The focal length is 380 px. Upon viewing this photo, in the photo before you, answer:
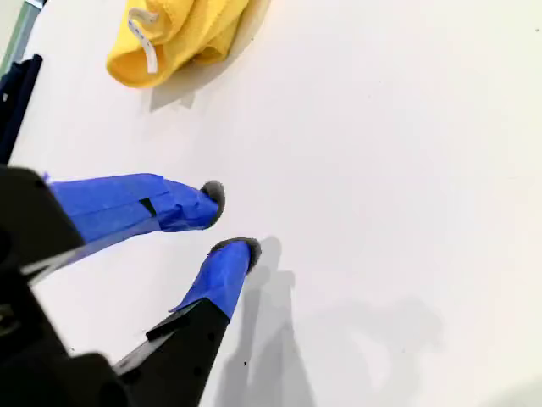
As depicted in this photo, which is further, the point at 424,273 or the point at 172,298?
the point at 172,298

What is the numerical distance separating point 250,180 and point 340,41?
0.250ft

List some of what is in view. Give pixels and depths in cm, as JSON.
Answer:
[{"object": "towel", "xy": [182, 35], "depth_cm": 23.7}]

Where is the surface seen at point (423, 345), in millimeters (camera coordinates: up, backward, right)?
(-43, -117, 45)

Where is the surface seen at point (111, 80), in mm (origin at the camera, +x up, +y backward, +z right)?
(123, -385, -163)

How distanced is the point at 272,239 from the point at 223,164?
0.061 metres

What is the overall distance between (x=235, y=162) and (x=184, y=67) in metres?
0.115

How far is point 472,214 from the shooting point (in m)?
0.116

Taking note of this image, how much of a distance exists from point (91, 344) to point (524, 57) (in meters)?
0.285

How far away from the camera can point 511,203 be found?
0.360 feet

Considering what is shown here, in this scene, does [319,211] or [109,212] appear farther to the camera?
[319,211]

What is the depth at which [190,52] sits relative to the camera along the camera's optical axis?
0.235 metres

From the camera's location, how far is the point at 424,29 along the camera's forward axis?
14.3 centimetres

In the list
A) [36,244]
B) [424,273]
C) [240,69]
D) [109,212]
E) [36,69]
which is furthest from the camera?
[36,69]

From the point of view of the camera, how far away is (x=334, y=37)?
175 mm

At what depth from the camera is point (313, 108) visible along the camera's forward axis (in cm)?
17.4

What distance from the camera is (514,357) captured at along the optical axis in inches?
3.96

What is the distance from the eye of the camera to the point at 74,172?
0.383m
